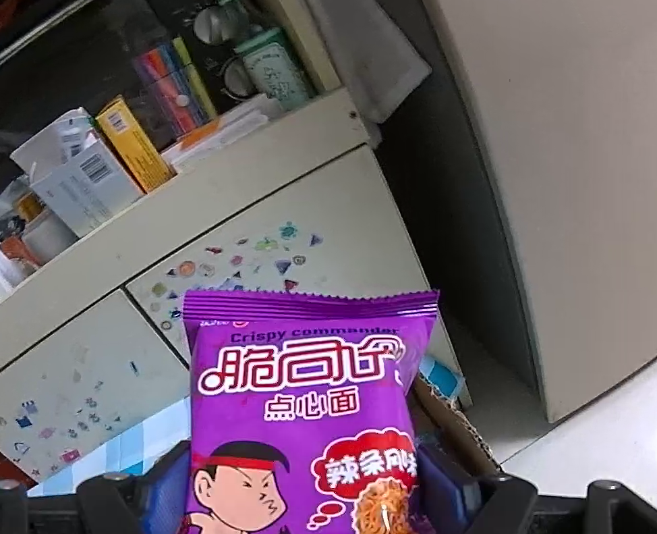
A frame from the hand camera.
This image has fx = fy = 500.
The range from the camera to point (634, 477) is 48.9 cm.
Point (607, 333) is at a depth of 51.9 cm.
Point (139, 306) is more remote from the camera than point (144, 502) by 36.8 cm.
